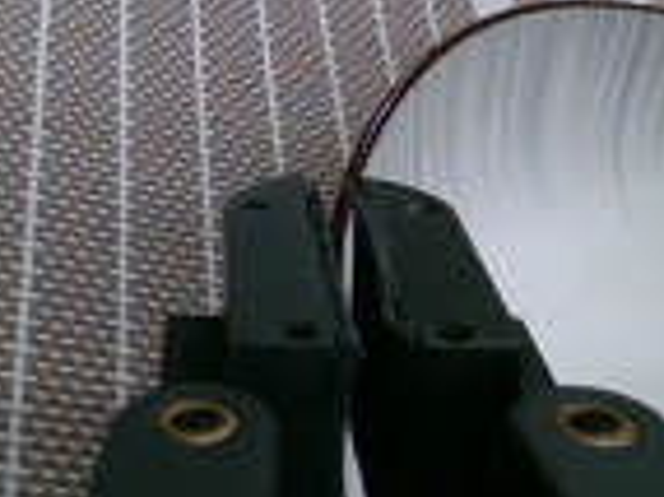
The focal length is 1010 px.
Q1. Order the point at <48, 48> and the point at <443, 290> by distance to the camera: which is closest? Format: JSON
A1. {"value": "point at <443, 290>"}

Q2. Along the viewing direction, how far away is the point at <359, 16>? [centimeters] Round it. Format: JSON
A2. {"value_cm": 19}

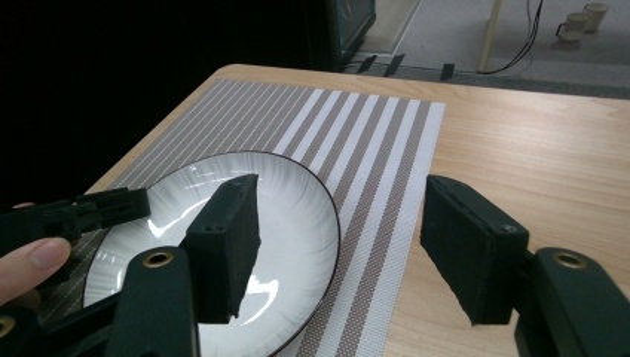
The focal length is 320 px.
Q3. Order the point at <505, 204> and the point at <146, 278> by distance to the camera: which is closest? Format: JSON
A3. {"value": "point at <146, 278>"}

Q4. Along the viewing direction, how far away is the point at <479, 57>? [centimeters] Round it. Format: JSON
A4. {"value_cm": 155}

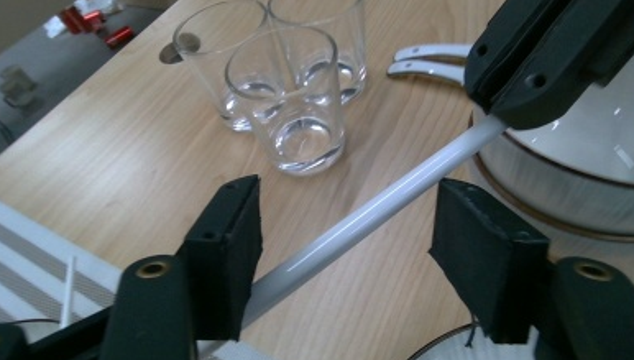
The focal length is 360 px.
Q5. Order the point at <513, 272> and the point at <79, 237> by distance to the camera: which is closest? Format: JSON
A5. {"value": "point at <513, 272>"}

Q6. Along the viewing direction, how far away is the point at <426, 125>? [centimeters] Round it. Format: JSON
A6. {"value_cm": 28}

